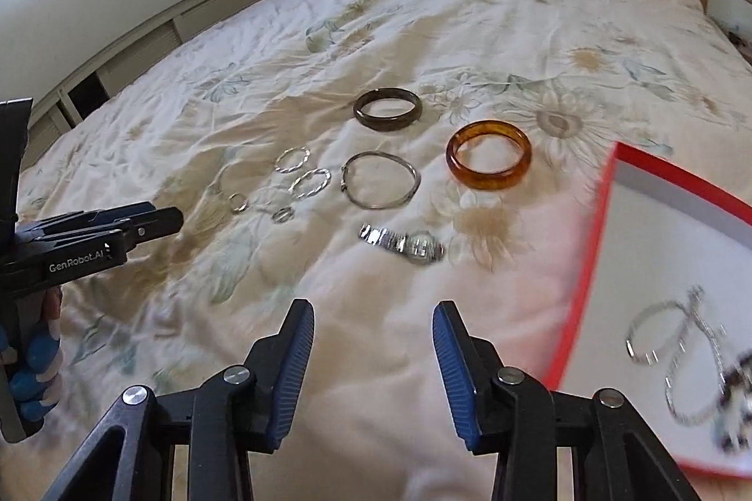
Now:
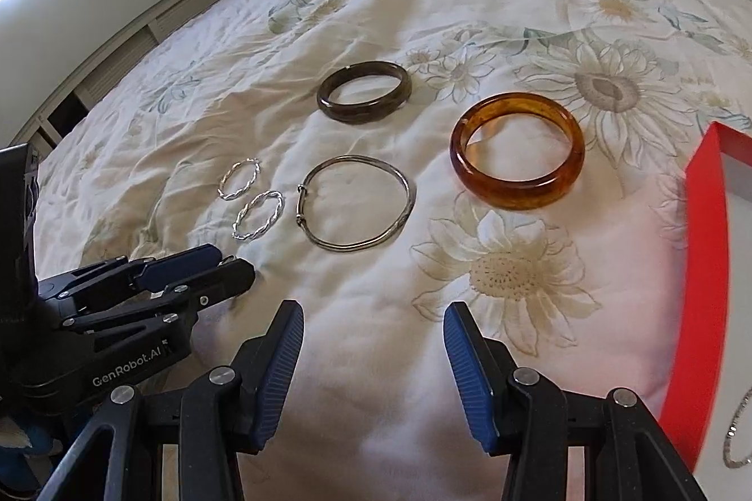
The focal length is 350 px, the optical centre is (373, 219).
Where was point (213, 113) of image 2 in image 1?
[273, 109]
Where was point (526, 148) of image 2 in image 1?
[495, 154]
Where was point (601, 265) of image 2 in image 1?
[535, 225]
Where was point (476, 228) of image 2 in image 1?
[459, 200]
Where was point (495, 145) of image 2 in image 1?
[475, 151]
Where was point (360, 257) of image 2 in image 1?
[383, 213]
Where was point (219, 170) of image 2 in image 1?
[276, 151]
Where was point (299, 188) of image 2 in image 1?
[342, 168]
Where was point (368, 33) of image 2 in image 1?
[392, 65]
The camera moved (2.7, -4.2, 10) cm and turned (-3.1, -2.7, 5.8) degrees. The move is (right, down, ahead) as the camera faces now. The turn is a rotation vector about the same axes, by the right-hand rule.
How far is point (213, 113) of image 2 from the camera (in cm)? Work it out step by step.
Match in image 1: (273, 109)
Lens distortion: too large to triangulate
Estimated depth ≈ 26.5 cm
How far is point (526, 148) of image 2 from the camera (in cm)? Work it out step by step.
Match in image 1: (495, 154)
Lens distortion: too large to triangulate
Estimated depth ≈ 17.4 cm
